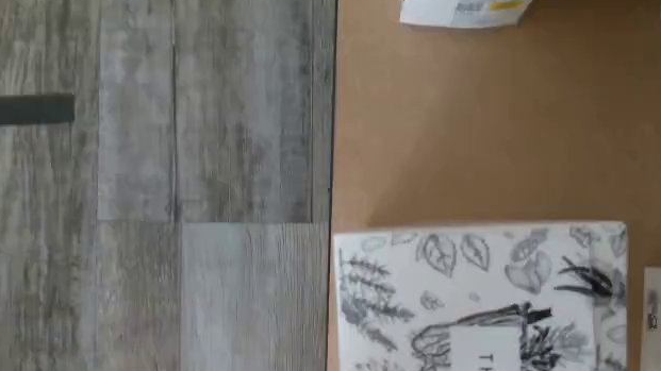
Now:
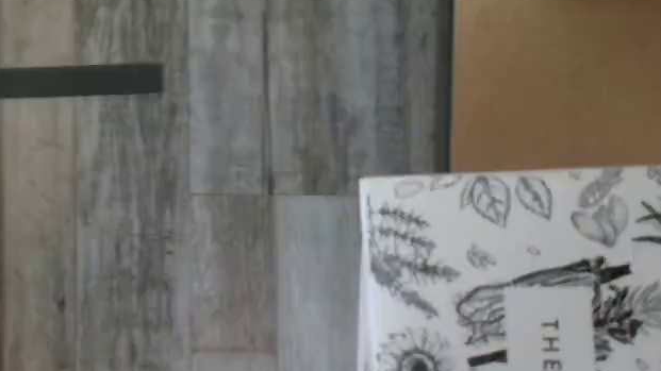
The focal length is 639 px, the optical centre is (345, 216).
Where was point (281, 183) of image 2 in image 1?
[187, 210]
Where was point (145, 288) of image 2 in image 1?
[51, 314]
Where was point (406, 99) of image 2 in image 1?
[309, 130]
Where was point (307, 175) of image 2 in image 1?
[212, 203]
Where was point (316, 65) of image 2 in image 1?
[223, 96]
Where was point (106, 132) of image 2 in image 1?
[18, 160]
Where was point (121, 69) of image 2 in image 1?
[34, 99]
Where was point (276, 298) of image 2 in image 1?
[180, 323]
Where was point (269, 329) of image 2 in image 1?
[173, 354]
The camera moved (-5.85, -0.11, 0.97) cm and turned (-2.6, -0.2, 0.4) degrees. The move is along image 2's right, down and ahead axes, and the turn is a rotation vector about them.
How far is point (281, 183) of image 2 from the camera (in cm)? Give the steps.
Match in image 1: (187, 210)
Lens distortion: small
Corrected for the turn = (187, 210) rotated by (2.6, 0.2, -0.4) degrees = (189, 182)
Shift in x = 189 - 281 = -92 px
Pixels from centre = 189 - 345 = -156 px
Depth = (focal length * move right - pixels from centre * move ahead) / shift = (639 * (-5.85) - (-156) * 0.97) / (-92) = (-3738.15 - (-151.32)) / (-92) = -3586.83 / (-92) = 39.0 cm
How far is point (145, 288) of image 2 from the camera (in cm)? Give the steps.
Match in image 1: (51, 314)
Lens distortion: small
Corrected for the turn = (51, 314) rotated by (2.6, 0.2, -0.4) degrees = (56, 286)
Shift in x = 56 - 145 = -89 px
Pixels from centre = 56 - 345 = -289 px
Depth = (focal length * move right - pixels from centre * move ahead) / shift = (639 * (-5.85) - (-289) * 0.97) / (-89) = (-3738.15 - (-280.33)) / (-89) = -3457.82 / (-89) = 38.9 cm
